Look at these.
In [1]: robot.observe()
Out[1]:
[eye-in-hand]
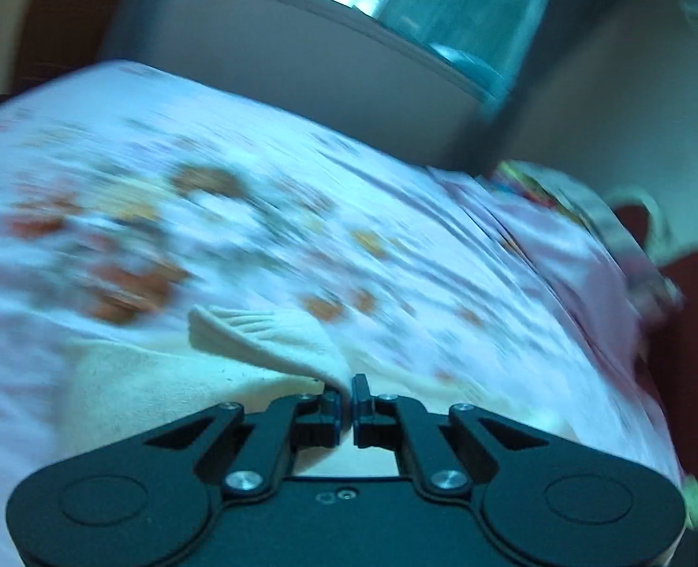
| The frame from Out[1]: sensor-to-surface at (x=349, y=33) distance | 134 centimetres. |
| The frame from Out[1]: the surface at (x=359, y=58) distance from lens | 142 centimetres. |
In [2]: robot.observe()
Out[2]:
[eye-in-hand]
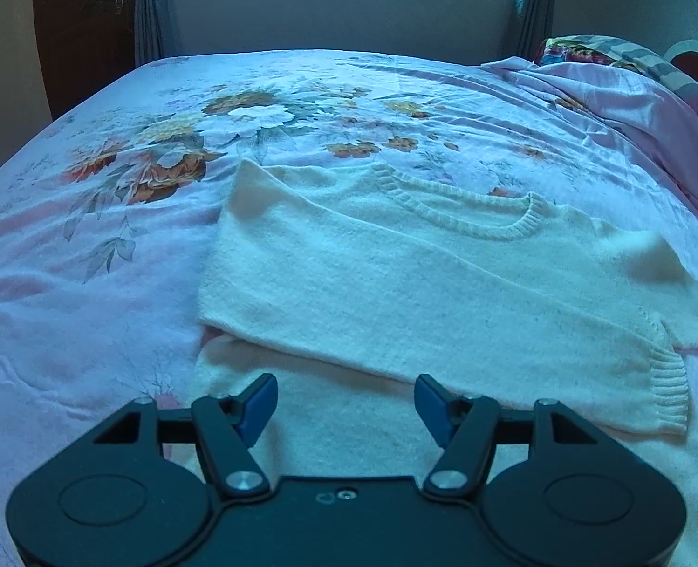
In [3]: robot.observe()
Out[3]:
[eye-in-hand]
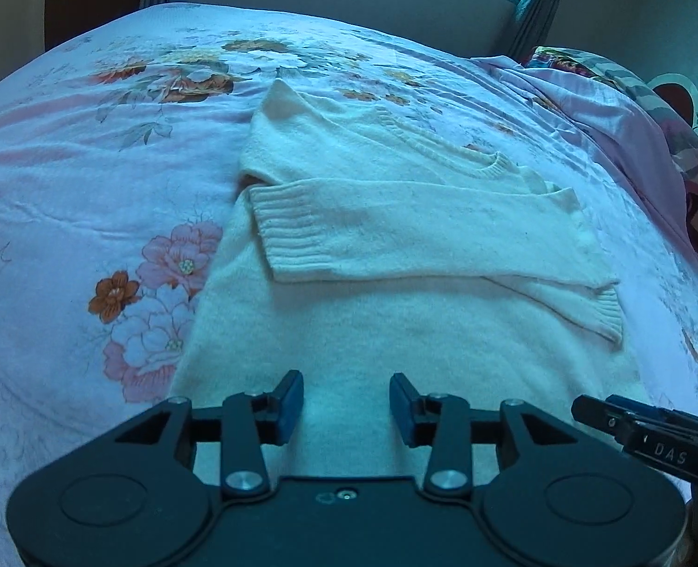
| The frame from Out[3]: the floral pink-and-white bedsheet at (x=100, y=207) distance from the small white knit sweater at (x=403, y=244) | 22 centimetres. |
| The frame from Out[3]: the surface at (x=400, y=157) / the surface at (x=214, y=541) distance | 32 centimetres. |
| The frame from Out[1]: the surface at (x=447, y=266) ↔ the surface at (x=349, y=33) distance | 138 centimetres. |
